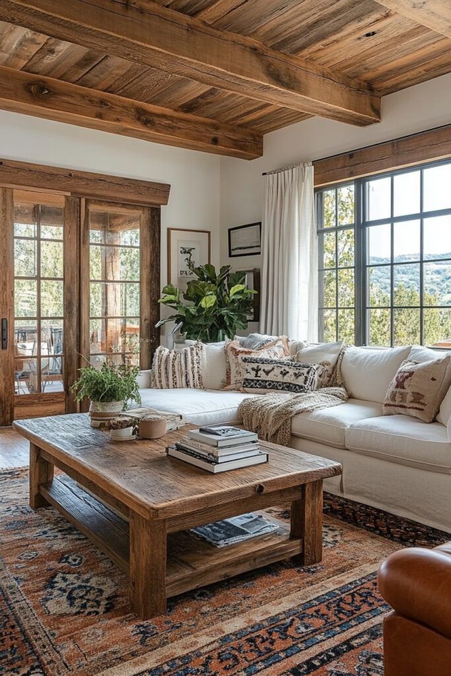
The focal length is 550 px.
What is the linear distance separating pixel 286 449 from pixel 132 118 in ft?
11.6

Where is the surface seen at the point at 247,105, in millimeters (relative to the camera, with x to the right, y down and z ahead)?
(201, -2073, 4898)

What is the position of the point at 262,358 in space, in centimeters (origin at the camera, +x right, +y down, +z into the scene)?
(28, 15, 415)

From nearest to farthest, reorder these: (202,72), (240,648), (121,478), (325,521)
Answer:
(240,648) → (121,478) → (325,521) → (202,72)

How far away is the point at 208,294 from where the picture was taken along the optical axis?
5.32 meters

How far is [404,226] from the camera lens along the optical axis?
173 inches

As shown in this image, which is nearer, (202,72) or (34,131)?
(202,72)

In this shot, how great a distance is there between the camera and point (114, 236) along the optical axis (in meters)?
5.59

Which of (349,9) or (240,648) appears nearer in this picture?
(240,648)

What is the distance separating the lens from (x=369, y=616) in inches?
74.0

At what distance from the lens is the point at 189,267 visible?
19.9 feet

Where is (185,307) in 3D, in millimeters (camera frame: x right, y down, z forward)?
(-386, -299, 5344)

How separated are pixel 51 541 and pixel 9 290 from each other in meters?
3.08

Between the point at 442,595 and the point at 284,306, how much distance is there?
4150mm

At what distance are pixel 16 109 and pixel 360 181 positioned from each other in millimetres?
2979

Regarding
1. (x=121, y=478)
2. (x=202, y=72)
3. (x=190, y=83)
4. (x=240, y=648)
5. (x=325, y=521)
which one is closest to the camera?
(x=240, y=648)

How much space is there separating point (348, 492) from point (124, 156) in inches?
159

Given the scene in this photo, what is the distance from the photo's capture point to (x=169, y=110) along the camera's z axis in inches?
197

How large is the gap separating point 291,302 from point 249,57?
2.17 metres

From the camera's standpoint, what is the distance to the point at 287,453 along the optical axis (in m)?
2.41

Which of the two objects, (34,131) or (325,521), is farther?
(34,131)

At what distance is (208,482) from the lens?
6.57 feet

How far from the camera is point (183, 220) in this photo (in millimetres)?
6031
